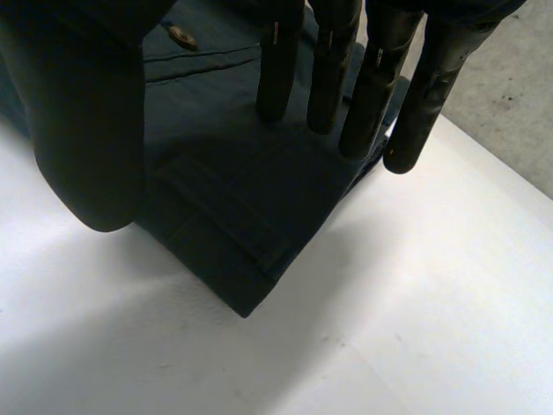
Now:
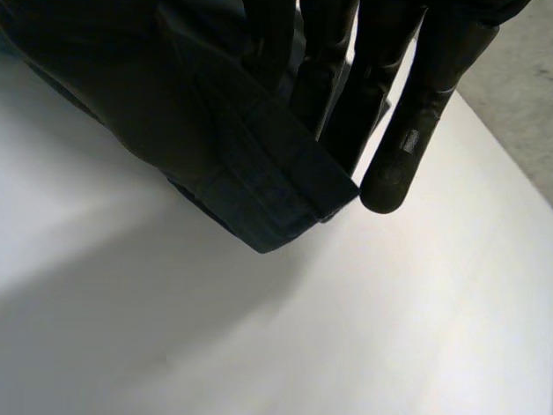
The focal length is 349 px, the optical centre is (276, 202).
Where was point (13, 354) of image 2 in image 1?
out of view
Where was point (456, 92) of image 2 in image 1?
[542, 193]
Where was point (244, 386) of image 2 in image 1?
out of view
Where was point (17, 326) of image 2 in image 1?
out of view
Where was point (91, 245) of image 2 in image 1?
out of view
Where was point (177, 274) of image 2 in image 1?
out of view
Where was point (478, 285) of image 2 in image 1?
out of view
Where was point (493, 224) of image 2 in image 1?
out of view
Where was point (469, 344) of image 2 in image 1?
out of view
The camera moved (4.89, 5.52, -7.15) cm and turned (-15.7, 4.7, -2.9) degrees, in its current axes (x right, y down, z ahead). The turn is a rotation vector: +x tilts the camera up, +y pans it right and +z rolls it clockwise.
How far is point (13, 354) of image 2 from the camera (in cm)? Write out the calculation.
In image 1: out of view, so can't triangulate
Depth ≈ 17.2 cm
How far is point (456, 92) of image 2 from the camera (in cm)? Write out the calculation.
In image 1: (542, 193)
Lens distortion: small
With the camera's turn undone = (542, 193) rotated by (15.7, -4.7, 2.9) degrees = (511, 110)
Disparity in x = 511 - 456 = 55 px
Pixels from centre = 511 - 276 = 235 px
Depth = (focal length * move right - pixels from centre * move ahead) / disparity = (349 * 4.89 - 235 * (-7.15)) / 55 = (1706.61 - (-1680.25)) / 55 = 3386.86 / 55 = 61.6 cm
